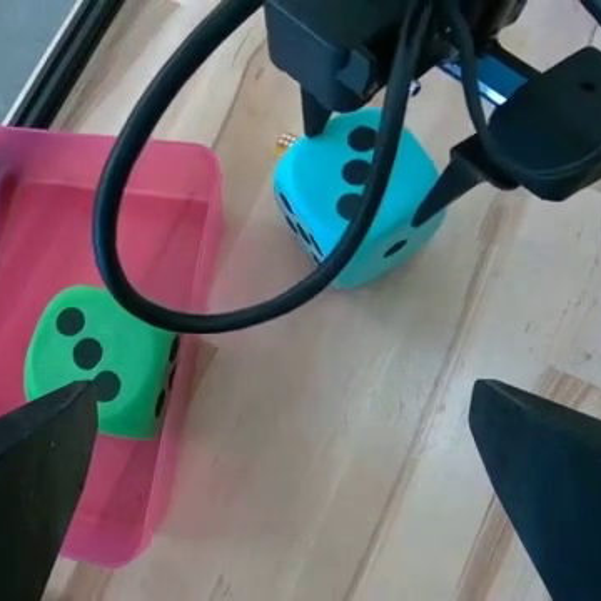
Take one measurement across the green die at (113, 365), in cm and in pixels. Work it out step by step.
Real size ≈ 8.2 cm
Opposite edges: (35, 330), (165, 389)
Size in pixels = √((165 - 35)² + (389 - 330)²) = 143 px
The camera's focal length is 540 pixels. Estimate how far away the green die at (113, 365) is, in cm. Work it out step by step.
Depth = focal length · real size / size in pixels = 540 · 8.2 / 143 = 31.0 cm
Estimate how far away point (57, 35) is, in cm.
45.1
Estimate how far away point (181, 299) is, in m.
0.39
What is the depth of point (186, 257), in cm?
39.7
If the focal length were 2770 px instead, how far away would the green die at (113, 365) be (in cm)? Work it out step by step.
Depth = focal length · real size / size in pixels = 2770 · 8.2 / 143 = 158.8 cm
